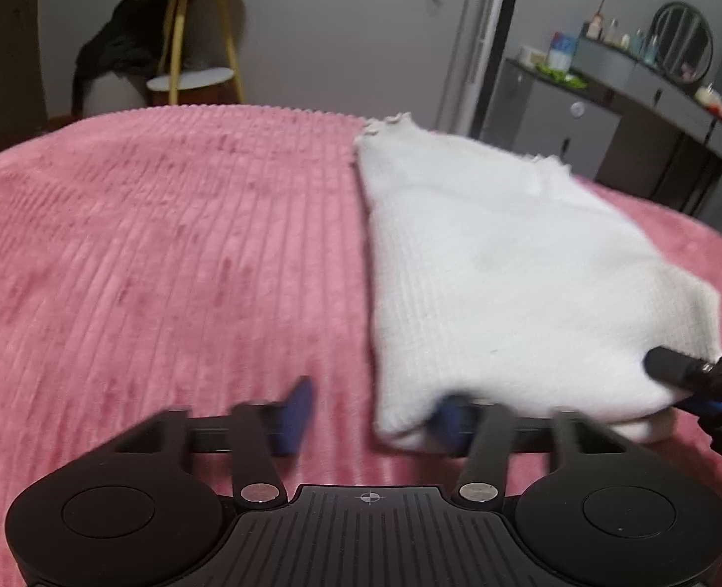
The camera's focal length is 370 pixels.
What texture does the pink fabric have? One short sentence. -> It has raised ribs running in lines, like corduroy.
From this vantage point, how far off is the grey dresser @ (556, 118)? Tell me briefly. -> Looks like 1.077 metres.
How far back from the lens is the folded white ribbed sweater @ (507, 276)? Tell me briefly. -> Looks like 0.175 metres.
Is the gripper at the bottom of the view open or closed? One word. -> Open
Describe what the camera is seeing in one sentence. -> A gripper is over a pink bedspread with a white knit garment lying on it, and a grey dresser with a round mirror is in the background.
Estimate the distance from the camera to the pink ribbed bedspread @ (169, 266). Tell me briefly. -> Its depth is about 0.199 metres.
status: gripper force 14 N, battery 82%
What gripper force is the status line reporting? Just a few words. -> 14 N
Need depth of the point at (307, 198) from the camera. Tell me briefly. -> 0.270 metres.
